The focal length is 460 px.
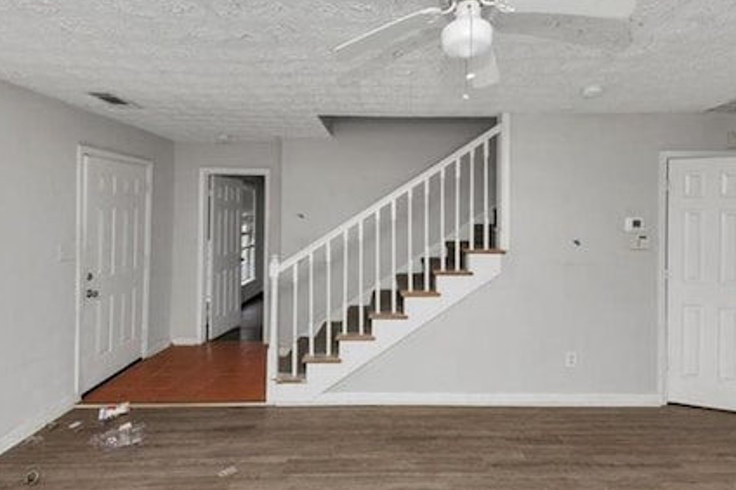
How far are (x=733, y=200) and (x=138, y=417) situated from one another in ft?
15.5

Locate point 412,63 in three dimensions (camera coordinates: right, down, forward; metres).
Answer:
(0.24, -0.98, 2.36)

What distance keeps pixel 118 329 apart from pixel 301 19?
3.61 meters

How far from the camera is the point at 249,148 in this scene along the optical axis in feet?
16.6

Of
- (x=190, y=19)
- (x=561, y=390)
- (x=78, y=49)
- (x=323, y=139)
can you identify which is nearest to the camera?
(x=190, y=19)

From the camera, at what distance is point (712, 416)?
3.40 metres

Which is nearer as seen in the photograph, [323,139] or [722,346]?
[722,346]

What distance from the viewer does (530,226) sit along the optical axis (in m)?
3.59

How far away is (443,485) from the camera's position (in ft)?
8.67

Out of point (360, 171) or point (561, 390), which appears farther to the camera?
point (360, 171)

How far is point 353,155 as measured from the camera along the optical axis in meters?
4.60

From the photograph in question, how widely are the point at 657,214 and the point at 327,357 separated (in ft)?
9.34

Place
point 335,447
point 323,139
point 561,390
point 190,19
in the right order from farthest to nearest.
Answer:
1. point 323,139
2. point 561,390
3. point 335,447
4. point 190,19

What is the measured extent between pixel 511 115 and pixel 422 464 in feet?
8.42

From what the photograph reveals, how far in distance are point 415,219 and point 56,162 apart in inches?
117

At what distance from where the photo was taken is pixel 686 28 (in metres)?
1.81

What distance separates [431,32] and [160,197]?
12.9 ft

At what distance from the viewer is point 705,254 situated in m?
3.40

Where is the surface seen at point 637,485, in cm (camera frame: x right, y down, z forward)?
(152, 133, 260)

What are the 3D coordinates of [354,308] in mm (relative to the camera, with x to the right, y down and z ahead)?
(-108, 589, 4533)

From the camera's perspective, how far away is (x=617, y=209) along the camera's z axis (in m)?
3.54

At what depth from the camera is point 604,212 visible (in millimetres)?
3546

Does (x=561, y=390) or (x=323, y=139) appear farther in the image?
(x=323, y=139)
